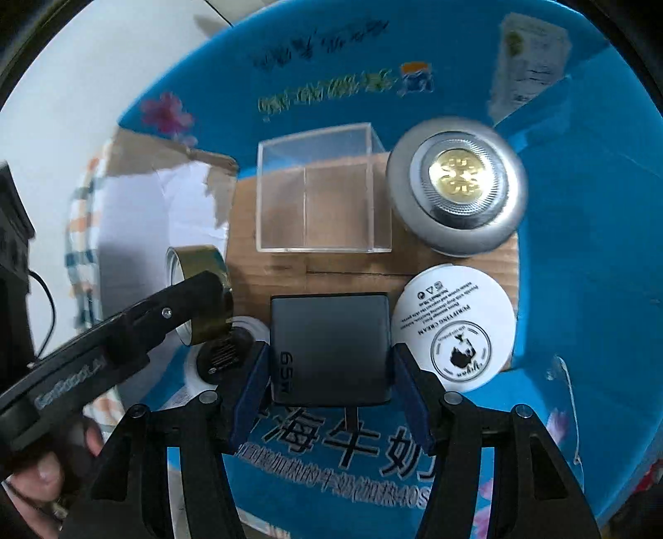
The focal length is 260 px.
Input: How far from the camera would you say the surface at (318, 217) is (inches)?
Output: ~7.0 in.
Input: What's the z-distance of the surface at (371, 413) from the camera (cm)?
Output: ~14.4 cm.
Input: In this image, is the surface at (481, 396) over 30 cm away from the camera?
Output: No.
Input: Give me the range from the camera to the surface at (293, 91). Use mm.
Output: ~116 mm.
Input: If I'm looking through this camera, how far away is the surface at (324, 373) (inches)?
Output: ~4.3 in.
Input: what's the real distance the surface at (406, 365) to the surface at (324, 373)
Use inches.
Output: ~1.4 in.
